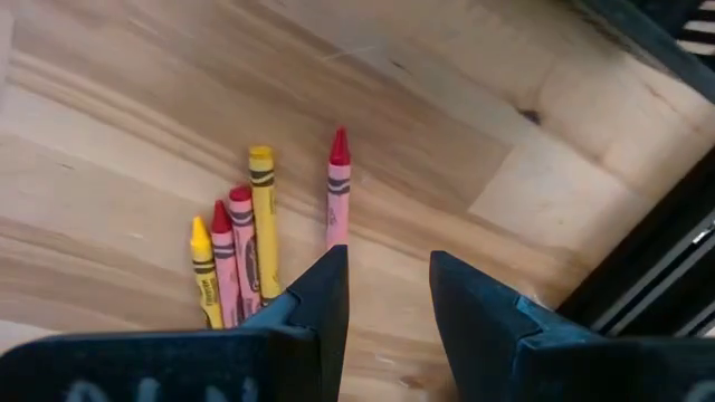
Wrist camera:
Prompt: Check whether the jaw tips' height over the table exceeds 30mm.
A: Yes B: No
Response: A

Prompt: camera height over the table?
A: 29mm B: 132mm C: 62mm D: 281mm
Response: B

